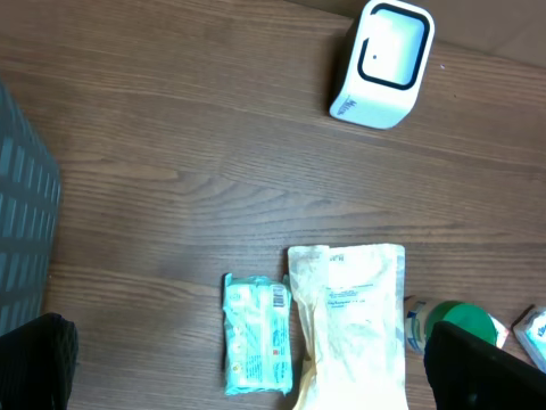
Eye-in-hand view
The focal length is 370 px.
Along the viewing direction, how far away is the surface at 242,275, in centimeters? 42.4 cm
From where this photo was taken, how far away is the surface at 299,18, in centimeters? 49.1 cm
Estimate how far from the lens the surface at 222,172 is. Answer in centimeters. 43.6 cm
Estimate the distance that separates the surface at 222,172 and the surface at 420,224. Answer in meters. 0.262 m
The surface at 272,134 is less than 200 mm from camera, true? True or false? false
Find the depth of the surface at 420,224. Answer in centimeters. 48.7 cm
